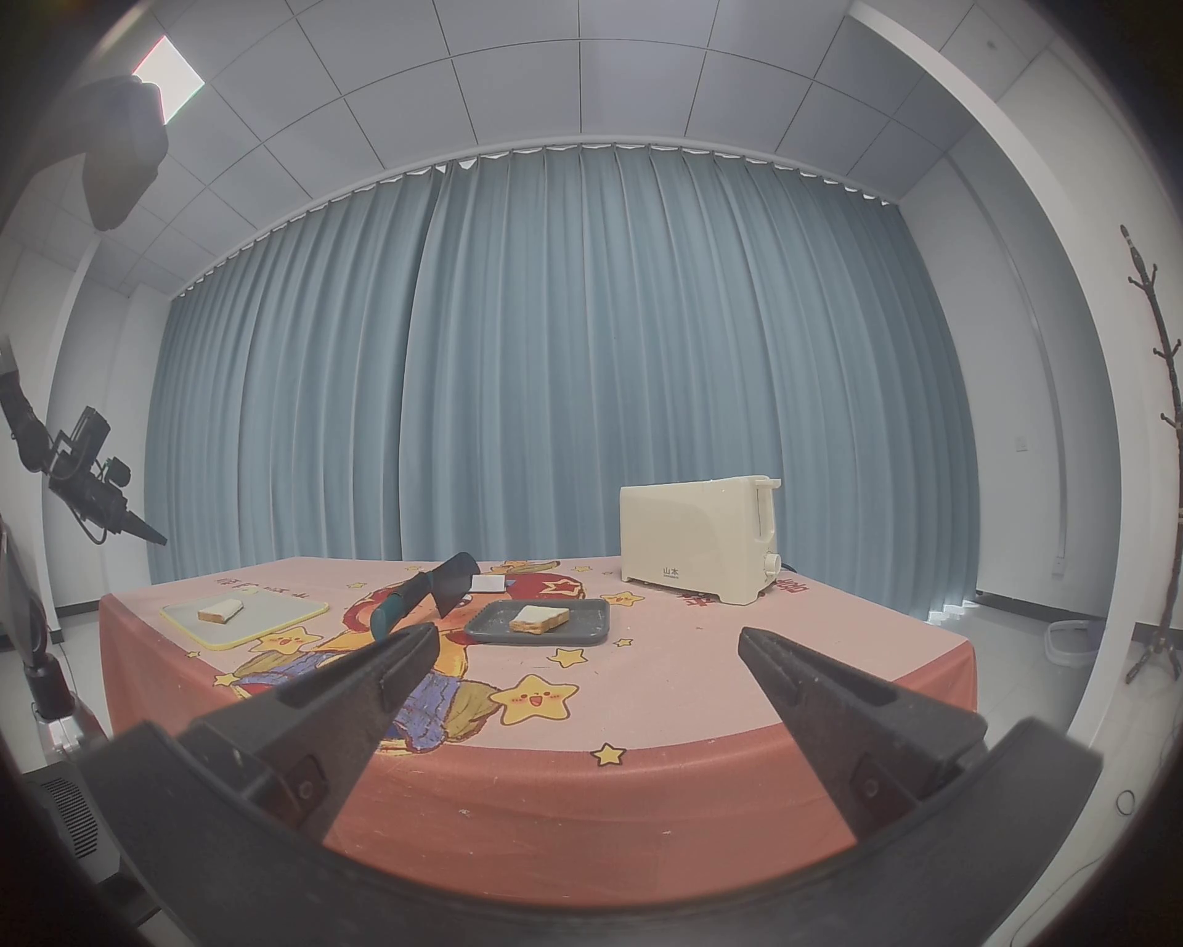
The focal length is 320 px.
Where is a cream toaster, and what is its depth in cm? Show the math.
Pixel: (700, 534)
Opposite edges: (699, 481), (700, 591)
Size in the image = √((700 − 699)² + (591 − 481)²) = 110 px
Real size ≈ 14.8 cm
Distance = focal length × real size ÷ size in the image = 320 × 14.8 ÷ 110 = 43.1 cm
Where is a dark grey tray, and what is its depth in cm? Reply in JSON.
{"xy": [585, 626], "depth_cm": 34.0}
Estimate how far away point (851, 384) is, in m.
1.256
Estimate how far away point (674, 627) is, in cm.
32.4
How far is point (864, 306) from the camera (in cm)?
127.0
